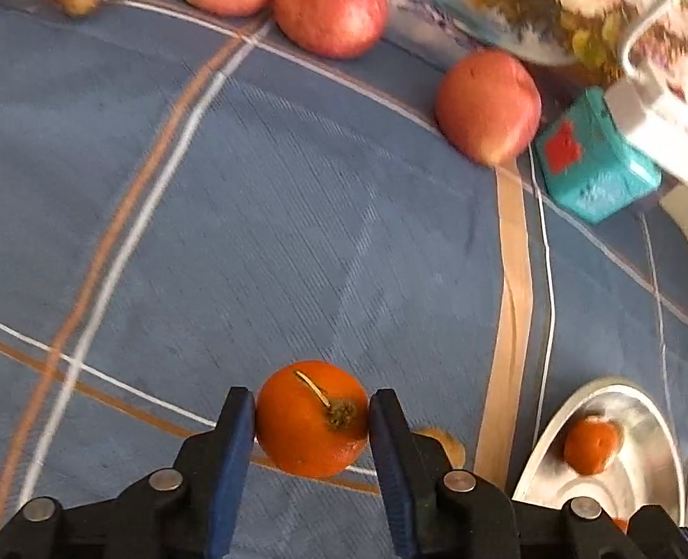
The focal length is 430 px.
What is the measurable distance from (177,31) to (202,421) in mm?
228

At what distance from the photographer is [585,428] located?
0.215 meters

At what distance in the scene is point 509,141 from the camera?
0.259 meters

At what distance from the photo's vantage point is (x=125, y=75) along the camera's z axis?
19.5cm

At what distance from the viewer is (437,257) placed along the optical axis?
0.229 meters

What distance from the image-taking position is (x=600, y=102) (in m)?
0.271

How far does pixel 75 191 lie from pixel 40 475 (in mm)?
123

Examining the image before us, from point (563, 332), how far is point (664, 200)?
390 millimetres

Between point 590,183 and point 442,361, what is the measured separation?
201 mm

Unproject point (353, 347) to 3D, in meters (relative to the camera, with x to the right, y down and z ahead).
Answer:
(0.004, 0.031, 0.193)

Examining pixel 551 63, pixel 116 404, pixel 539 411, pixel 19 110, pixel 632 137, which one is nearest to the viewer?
pixel 116 404

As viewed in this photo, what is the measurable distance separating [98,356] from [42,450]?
0.045 meters

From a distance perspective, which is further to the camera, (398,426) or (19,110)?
(19,110)

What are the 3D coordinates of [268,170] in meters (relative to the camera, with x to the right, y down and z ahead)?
(-0.037, -0.055, 0.208)

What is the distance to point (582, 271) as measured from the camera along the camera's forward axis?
0.292 meters

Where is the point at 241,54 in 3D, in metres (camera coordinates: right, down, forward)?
(-0.061, -0.140, 0.234)

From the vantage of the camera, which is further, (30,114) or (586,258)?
(586,258)

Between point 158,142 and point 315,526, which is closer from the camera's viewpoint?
point 315,526

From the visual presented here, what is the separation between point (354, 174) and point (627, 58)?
0.205m

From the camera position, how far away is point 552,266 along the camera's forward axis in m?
0.272

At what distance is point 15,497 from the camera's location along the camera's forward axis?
10.9 cm

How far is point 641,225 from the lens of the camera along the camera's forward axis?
15.68 inches

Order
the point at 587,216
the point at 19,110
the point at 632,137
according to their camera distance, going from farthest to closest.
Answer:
the point at 587,216, the point at 632,137, the point at 19,110
